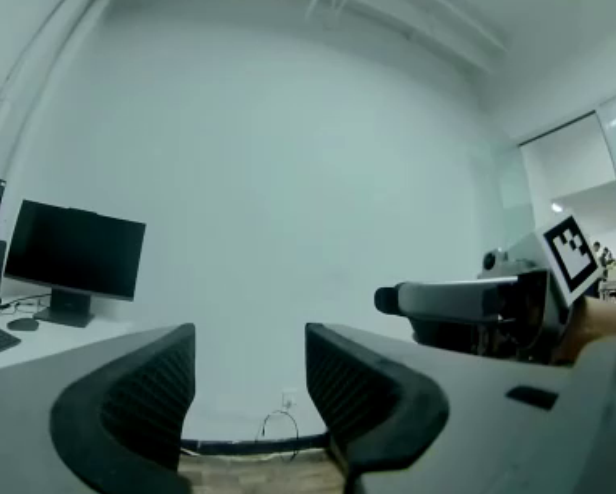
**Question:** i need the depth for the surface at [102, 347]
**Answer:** 2.8 in.

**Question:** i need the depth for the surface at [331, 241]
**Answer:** 57.9 in.

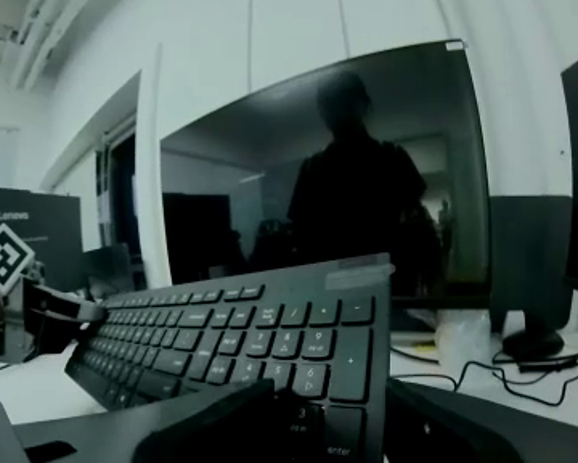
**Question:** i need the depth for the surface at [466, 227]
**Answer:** 10.0 in.

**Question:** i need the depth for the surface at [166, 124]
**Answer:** 35.2 in.

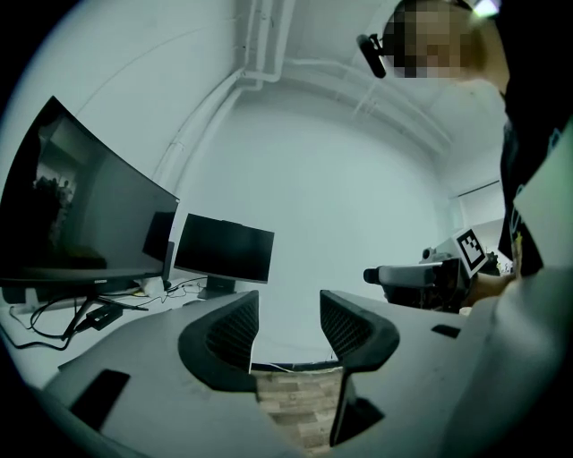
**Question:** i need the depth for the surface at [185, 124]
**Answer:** 24.3 in.

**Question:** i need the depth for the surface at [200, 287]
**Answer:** 28.0 in.

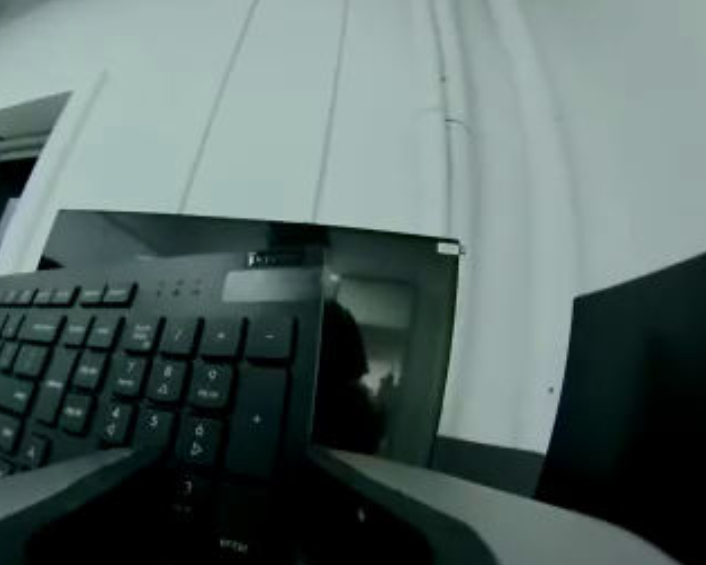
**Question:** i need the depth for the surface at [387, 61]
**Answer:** 32.7 in.

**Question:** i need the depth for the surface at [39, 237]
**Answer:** 25.7 in.

